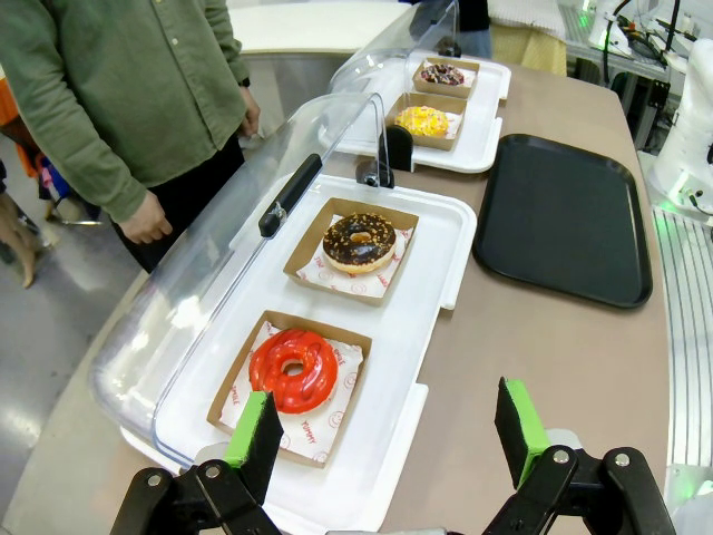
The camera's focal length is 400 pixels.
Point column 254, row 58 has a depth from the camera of 117.0 centimetres.
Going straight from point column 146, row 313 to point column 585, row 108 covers 93.1 centimetres.
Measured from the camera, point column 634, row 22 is 163.8 centimetres away.
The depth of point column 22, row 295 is 176.3 centimetres.
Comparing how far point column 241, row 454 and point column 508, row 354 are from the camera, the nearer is point column 241, row 454.
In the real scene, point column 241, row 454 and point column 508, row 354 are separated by 38.5 centimetres, point to point.
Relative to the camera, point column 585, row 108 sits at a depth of 76.5 centimetres.
